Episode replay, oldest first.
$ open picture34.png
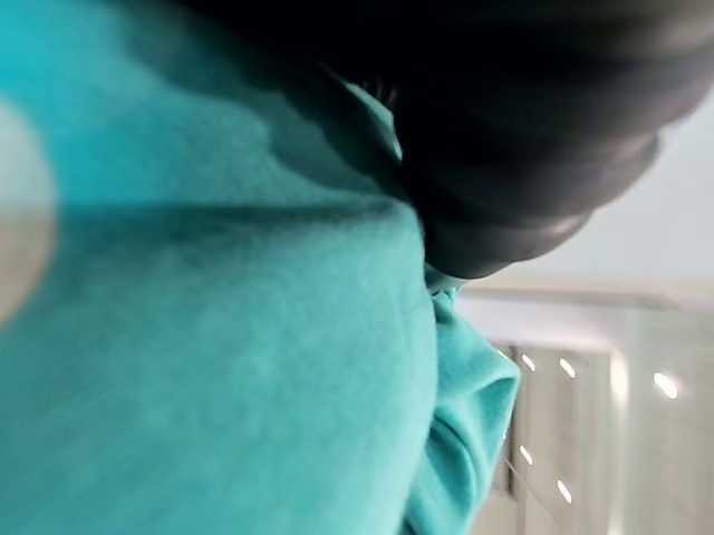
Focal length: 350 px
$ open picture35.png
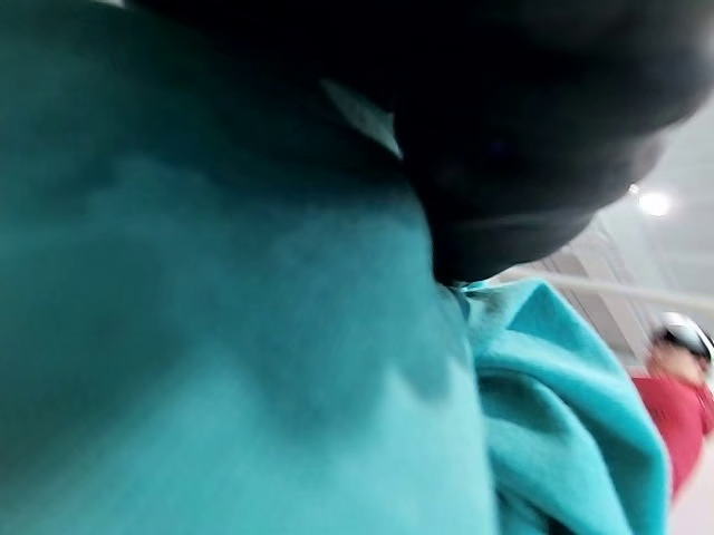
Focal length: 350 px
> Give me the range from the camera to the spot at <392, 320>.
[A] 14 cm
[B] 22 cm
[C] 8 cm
[C] 8 cm
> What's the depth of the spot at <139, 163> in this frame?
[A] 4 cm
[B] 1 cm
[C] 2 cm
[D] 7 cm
[D] 7 cm
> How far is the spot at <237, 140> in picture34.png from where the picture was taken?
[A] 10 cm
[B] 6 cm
[B] 6 cm
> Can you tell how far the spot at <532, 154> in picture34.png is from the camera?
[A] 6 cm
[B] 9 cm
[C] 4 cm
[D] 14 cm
[A] 6 cm
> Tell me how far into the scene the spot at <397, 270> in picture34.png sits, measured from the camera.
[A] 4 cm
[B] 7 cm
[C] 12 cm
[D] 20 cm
[B] 7 cm
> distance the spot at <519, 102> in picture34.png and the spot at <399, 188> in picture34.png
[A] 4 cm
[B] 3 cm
[B] 3 cm
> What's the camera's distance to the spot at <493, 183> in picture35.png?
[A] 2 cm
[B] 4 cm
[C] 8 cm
[C] 8 cm
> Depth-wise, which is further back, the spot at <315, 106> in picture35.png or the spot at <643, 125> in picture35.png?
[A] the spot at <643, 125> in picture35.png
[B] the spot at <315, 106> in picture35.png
[B] the spot at <315, 106> in picture35.png
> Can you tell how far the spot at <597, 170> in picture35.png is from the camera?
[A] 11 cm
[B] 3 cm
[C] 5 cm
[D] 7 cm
[D] 7 cm
